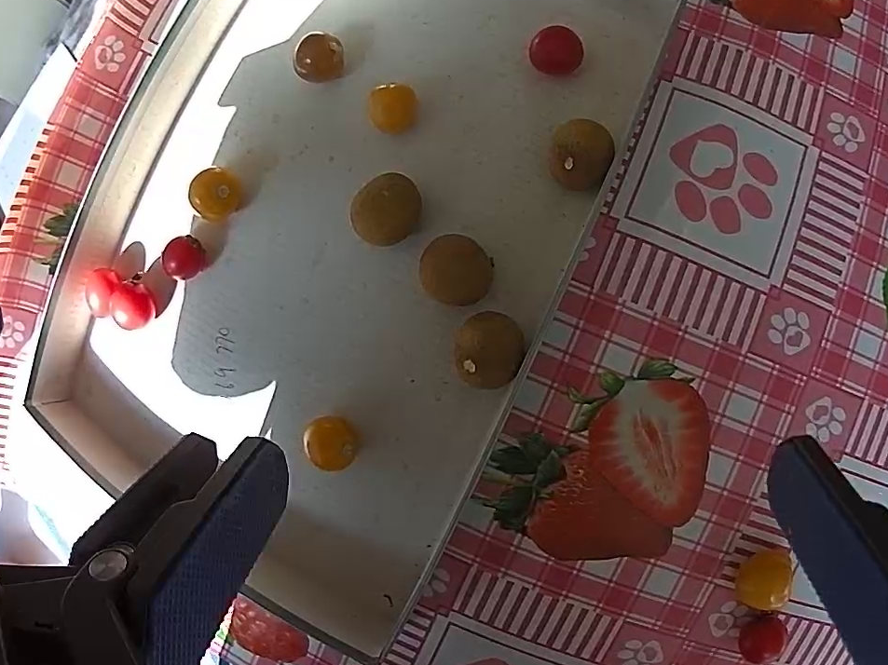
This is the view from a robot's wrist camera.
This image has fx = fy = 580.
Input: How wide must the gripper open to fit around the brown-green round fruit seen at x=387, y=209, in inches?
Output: 1.1
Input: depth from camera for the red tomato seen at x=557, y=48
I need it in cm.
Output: 21.5
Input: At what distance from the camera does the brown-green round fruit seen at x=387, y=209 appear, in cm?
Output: 20.6
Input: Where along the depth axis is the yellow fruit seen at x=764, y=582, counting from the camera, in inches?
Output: 7.5
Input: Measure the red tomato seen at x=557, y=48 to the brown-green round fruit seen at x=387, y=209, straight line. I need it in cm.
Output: 9.2
